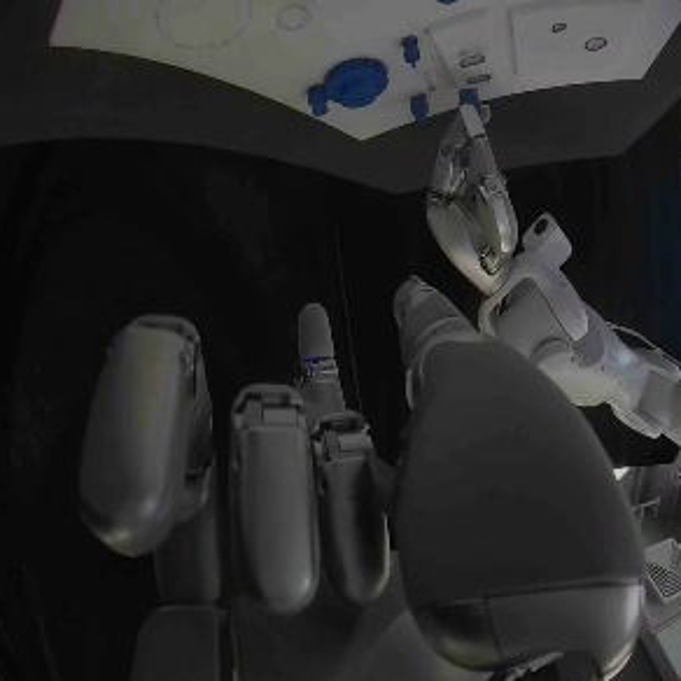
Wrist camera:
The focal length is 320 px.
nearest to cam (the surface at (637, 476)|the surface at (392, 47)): The surface at (392, 47).
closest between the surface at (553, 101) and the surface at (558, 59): The surface at (558, 59).
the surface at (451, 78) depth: 28.4 cm.
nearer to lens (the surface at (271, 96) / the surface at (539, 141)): The surface at (271, 96).
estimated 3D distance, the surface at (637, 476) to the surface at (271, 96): 288.7 cm.
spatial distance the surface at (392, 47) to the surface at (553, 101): 25.8 cm.
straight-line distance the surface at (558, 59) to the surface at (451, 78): 11.5 cm.
